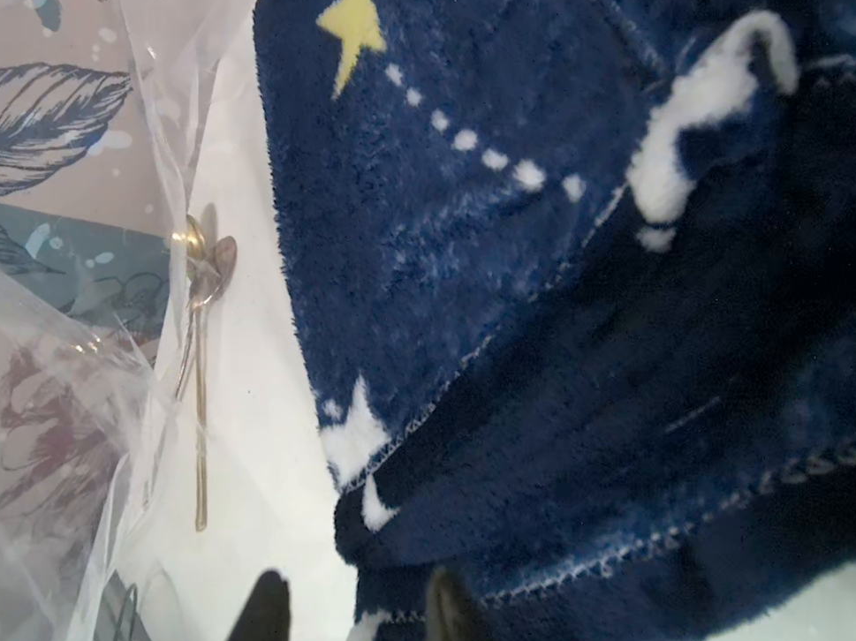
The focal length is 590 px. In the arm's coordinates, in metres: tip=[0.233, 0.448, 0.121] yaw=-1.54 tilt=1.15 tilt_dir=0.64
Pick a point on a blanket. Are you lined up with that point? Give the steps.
Blanket: at (643, 210)
Where the gripper would land if lowered vertically: (639, 570)
Offset right in the image: about 0.024 m
Offset up in the image: about 0.077 m
Image right, in the arm's axes = (cos(yaw), sin(yaw)) = (cos(-1.54), sin(-1.54)) = (0.031, -1.000)
Image up, in the arm's axes = (-sin(yaw), cos(yaw)) = (1.000, 0.031)
Move = offset right * image right + offset up * image up = 0.024 * (0.031, -1.000) + 0.077 * (1.000, 0.031) = (0.078, -0.022) m
New position = tip + move = (0.233, 0.448) + (0.078, -0.022) = (0.311, 0.426) m
Length of the move = sqrt(0.078^2 + (-0.022)^2) = 0.081 m
Lined up (within 0.02 m)? 0.081 >= 0.02, so no
